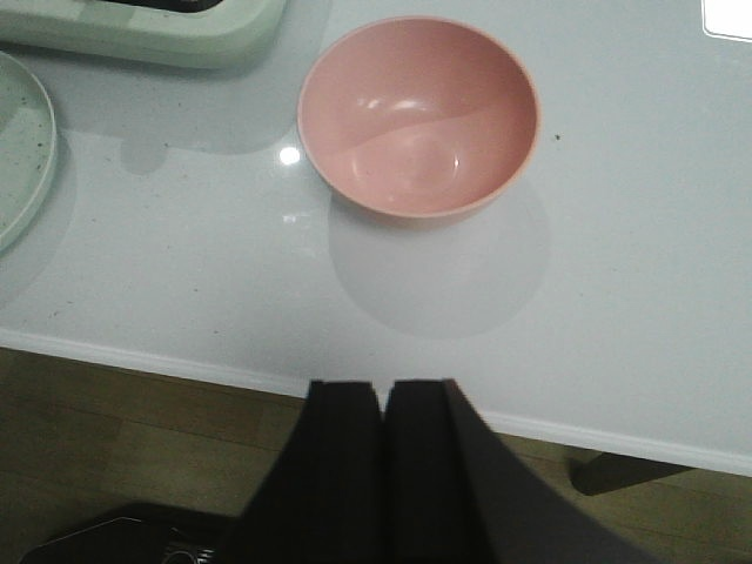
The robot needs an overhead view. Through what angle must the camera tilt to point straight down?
21°.
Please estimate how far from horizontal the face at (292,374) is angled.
0°.
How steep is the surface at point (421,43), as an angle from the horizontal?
63°.
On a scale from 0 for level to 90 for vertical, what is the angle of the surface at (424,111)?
5°.
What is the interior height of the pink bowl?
4.6 centimeters.
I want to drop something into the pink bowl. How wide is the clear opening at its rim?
12.6 centimeters.
